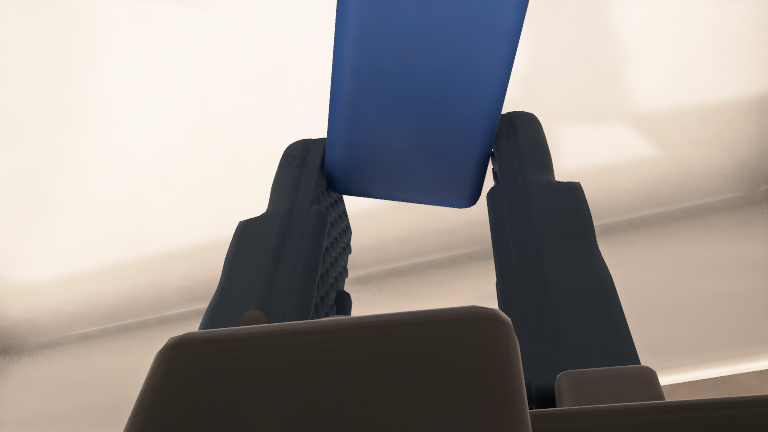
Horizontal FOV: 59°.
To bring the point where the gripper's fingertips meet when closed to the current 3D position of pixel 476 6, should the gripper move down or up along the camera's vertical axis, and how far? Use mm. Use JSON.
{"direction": "up", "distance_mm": 27}

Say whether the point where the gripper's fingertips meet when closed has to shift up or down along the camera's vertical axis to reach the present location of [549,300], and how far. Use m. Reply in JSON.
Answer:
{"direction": "down", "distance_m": 0.021}

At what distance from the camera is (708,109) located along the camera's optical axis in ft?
1.268

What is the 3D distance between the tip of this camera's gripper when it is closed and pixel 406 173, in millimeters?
19

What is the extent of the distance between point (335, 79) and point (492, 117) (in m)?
0.031

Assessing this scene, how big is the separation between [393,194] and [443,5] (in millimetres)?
41

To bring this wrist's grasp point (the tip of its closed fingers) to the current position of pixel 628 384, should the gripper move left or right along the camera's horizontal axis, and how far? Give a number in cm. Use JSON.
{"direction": "right", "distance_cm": 2.2}

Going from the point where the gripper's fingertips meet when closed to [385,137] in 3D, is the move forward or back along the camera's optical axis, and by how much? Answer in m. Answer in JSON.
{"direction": "back", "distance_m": 0.024}

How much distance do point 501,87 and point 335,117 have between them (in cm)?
3.2

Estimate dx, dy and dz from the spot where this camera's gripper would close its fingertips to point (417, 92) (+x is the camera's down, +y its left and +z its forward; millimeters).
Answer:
(-14, 1, -30)

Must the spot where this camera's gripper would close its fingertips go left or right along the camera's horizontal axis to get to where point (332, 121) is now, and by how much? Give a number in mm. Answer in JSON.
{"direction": "left", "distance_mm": 18}

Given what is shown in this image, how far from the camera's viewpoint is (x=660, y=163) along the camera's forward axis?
40.9 centimetres

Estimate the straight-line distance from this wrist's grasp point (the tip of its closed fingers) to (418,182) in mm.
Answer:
18

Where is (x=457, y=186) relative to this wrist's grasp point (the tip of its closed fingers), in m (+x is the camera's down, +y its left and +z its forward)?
(0.003, -0.008, -0.018)

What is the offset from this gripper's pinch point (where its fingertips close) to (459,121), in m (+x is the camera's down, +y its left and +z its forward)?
(-0.009, -0.007, -0.027)

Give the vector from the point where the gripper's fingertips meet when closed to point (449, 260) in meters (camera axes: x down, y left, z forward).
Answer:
(0.039, -0.037, 0.299)

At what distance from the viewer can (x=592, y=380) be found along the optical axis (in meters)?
0.084

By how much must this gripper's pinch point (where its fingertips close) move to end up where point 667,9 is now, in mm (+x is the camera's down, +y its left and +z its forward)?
(-99, -140, 195)

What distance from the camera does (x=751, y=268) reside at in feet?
1.239

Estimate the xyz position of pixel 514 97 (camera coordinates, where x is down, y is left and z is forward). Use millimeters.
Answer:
(-68, -74, 386)
